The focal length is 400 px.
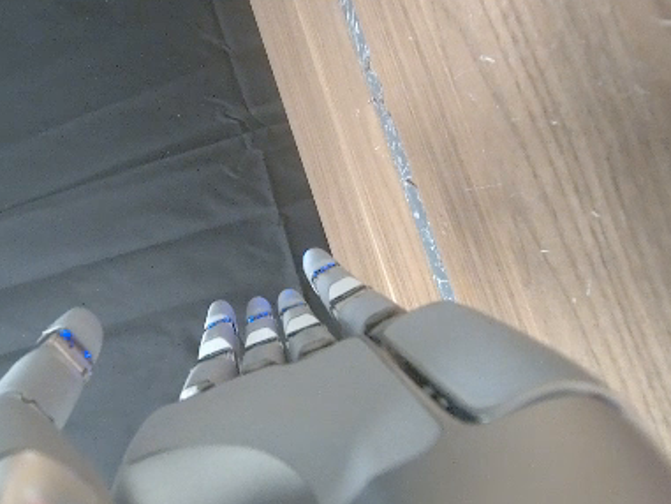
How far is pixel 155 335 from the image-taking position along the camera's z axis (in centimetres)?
50.5

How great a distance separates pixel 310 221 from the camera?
0.57 metres

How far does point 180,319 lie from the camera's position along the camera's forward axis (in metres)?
0.51

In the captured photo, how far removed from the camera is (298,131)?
54.5 centimetres

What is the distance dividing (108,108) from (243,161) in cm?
20.3

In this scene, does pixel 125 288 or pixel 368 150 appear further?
pixel 125 288

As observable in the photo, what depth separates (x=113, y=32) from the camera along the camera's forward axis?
51.7cm

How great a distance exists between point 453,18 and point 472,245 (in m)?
0.11

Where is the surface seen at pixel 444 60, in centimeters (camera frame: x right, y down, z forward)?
(5.3, -9.2, 23.0)

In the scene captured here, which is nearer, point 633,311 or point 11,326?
point 633,311

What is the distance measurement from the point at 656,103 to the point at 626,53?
0.68 inches

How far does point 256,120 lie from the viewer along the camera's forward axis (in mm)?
559

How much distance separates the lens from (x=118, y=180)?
1.650 ft

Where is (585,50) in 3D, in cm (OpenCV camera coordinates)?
(8.2, -6.3, 16.3)

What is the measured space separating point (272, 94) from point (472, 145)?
1.333ft

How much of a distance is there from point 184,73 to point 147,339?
13.79 inches

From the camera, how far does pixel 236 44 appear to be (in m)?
0.56

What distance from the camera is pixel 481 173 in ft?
0.76

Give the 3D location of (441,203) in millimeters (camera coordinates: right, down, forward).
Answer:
(63, -28, 277)

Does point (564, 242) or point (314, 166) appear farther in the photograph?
point (314, 166)

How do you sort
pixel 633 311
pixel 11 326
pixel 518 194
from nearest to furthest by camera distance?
pixel 633 311 < pixel 518 194 < pixel 11 326

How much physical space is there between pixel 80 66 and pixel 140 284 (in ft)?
0.97

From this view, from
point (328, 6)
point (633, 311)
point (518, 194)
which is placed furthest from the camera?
point (328, 6)
